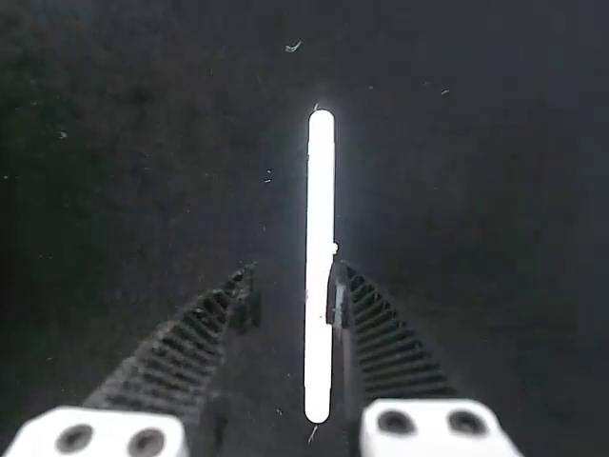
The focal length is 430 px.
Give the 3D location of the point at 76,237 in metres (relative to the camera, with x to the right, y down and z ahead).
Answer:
(-0.099, 0.007, 0.193)

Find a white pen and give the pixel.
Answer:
(321, 258)

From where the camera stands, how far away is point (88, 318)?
0.629 ft

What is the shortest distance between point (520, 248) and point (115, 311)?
0.652ft

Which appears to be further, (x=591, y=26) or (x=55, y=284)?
(x=591, y=26)

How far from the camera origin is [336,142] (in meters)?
0.211

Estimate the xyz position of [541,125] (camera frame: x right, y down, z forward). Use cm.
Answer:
(12.7, -5.1, 22.6)

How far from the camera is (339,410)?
0.206 metres

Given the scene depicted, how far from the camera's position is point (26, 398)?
187 millimetres

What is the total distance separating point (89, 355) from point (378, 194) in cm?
15.2

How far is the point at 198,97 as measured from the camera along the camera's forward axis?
203 mm

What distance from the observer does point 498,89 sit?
0.224m

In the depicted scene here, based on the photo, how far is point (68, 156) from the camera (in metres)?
0.194

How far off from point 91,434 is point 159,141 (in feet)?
0.487

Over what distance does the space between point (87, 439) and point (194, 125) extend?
153 mm

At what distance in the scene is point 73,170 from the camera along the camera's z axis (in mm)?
194
